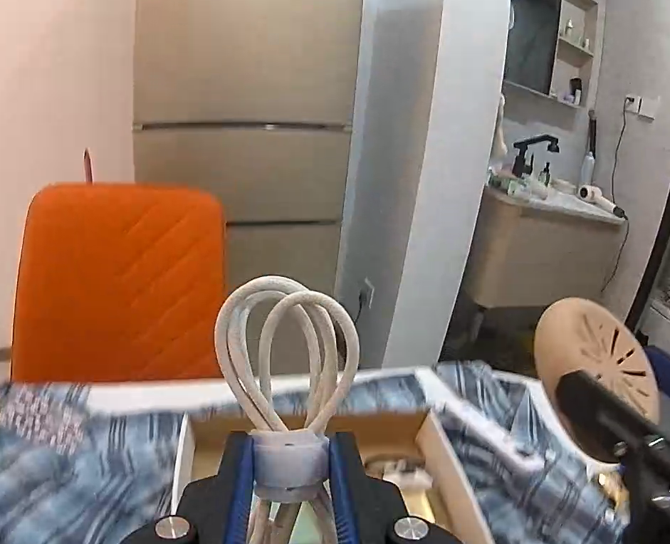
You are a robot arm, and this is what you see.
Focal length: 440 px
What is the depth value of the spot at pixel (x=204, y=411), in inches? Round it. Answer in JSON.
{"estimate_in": 17}
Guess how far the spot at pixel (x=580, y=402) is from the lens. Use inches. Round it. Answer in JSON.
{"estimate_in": 6}
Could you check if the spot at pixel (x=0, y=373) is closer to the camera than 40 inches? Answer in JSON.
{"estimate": false}
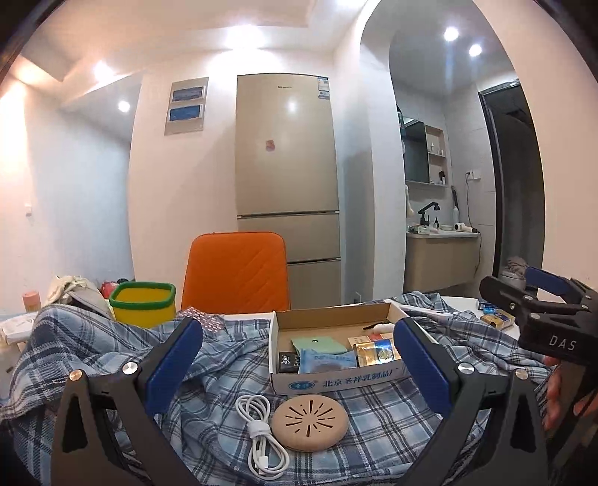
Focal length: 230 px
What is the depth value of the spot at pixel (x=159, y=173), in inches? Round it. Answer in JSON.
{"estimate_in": 56}
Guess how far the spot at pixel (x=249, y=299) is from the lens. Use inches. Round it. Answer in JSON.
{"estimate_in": 27}
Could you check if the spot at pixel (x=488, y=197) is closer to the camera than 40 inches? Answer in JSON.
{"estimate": false}
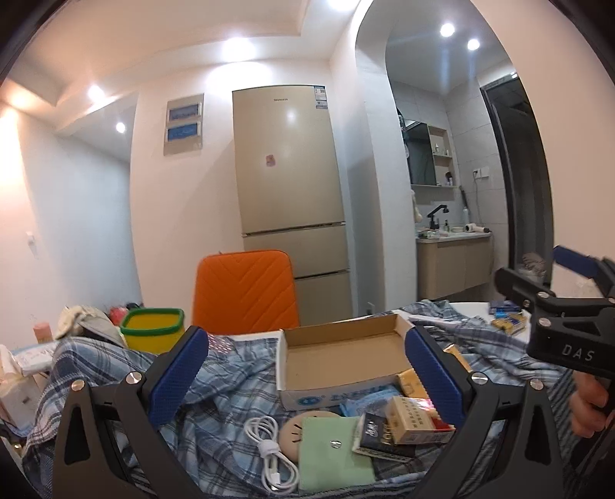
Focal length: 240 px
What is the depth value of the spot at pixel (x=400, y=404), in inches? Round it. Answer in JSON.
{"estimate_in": 8}
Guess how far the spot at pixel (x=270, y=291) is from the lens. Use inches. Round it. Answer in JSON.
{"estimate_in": 28}
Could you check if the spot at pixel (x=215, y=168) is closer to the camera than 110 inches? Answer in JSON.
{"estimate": true}
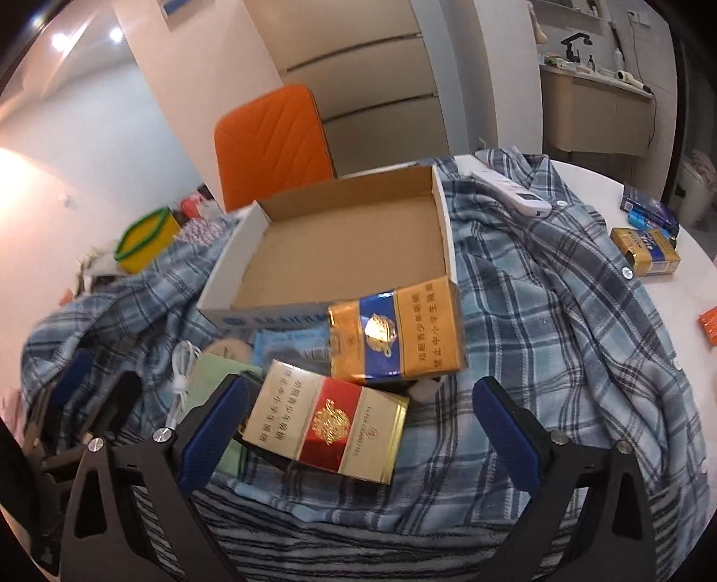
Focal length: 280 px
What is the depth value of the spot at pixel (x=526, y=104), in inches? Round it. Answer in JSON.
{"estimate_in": 30}
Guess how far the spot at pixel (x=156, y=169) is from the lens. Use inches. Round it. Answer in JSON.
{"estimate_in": 87}
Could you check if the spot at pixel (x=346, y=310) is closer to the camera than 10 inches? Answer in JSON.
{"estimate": true}
